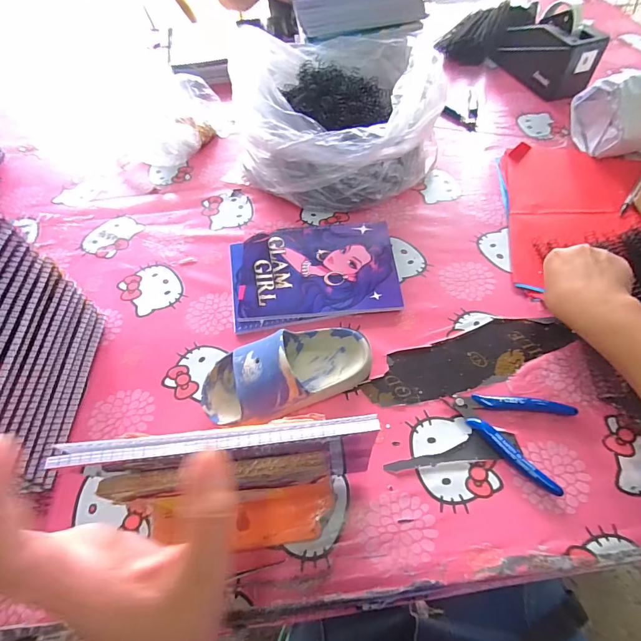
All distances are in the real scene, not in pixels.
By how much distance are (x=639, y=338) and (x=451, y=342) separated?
0.536 feet

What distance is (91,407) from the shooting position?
15.99 inches

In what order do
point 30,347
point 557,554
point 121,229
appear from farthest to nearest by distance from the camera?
1. point 121,229
2. point 30,347
3. point 557,554

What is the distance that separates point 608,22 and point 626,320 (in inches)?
39.41

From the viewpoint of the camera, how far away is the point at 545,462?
0.351m

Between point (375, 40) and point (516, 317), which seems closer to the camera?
point (516, 317)

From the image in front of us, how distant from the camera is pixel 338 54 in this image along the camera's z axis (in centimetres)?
56.7

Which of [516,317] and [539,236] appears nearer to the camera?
[516,317]

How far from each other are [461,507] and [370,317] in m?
0.217

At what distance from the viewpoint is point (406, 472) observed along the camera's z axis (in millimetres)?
353

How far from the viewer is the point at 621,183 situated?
547mm

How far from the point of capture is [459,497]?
0.339 m

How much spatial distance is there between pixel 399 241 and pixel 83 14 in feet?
5.825

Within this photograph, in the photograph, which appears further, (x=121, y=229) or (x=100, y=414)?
(x=121, y=229)

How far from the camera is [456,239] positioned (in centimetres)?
51.7

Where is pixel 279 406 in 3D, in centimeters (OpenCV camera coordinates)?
(-4.0, 8.3, 36.5)

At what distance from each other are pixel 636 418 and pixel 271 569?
37.3 cm

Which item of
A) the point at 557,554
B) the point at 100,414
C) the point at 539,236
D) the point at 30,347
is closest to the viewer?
the point at 557,554

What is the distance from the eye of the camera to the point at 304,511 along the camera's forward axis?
0.328 m

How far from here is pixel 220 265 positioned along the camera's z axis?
0.506 metres

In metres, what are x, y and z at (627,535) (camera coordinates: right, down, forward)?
(0.256, 0.179, 0.314)

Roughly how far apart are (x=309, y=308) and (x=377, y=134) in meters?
0.229

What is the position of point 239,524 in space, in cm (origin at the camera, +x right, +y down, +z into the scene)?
(-7.0, 17.5, 32.5)
